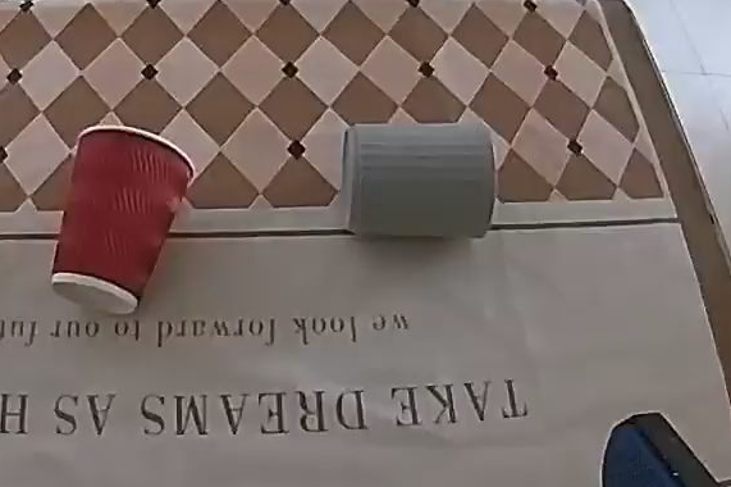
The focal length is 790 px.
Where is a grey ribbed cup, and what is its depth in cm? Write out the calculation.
Position in the image: (410, 181)
Opposite edges: (343, 184), (494, 178)
Size in the image = sqrt((494 - 343)^2 + (184 - 178)^2) = 151 px
Physical size: about 10.7 cm
Depth = focal length * physical size / size in the image = 790 * 10.7 / 151 = 56.0 cm
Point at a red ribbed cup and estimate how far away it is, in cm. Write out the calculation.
Position in the image: (133, 174)
Opposite edges: (75, 301), (147, 133)
Size in the image = sqrt((147 - 75)^2 + (301 - 133)^2) = 183 px
Physical size: about 12.5 cm
Depth = focal length * physical size / size in the image = 790 * 12.5 / 183 = 54.0 cm
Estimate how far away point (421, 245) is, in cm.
60.0
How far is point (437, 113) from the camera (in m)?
0.67
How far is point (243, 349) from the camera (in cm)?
55.0
